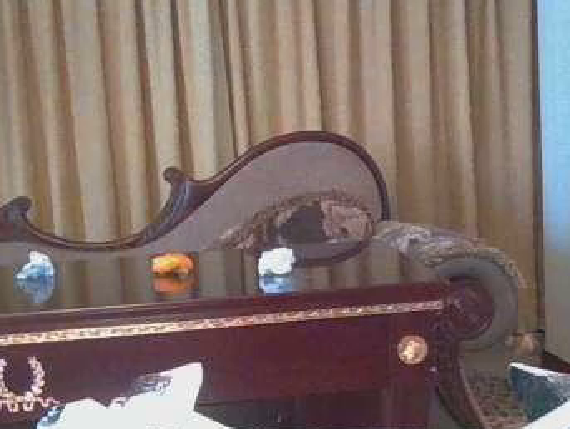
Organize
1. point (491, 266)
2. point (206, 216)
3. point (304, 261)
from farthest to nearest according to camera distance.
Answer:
point (206, 216) → point (491, 266) → point (304, 261)

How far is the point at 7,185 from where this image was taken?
293.4 centimetres

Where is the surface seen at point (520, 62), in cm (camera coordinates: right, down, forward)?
(114.4, -73.7, 309.5)

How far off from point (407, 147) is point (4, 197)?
72.32 inches

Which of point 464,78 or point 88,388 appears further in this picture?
point 464,78

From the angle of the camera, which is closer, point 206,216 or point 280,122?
point 206,216

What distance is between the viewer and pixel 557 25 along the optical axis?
8.176 ft

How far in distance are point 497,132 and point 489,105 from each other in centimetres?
13.5

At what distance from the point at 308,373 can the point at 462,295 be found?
2.848 ft

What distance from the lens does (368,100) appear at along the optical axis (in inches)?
119.86

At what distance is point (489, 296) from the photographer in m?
1.678

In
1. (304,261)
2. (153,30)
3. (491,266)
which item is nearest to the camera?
(304,261)

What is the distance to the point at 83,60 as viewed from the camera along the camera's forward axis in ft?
9.544

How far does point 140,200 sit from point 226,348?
2.176 metres

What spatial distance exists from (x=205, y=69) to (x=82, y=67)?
534mm

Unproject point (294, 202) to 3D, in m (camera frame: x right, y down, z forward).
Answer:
(0.037, -0.042, 2.236)

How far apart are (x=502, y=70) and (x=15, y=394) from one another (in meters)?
2.786

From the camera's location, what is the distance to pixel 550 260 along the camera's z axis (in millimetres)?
2652

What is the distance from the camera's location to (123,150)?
9.696 ft

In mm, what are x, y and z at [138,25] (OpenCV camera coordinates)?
(-642, -835, 2937)

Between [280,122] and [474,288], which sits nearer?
[474,288]

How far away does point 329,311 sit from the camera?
90.2 centimetres

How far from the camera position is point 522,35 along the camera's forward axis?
308.3 centimetres
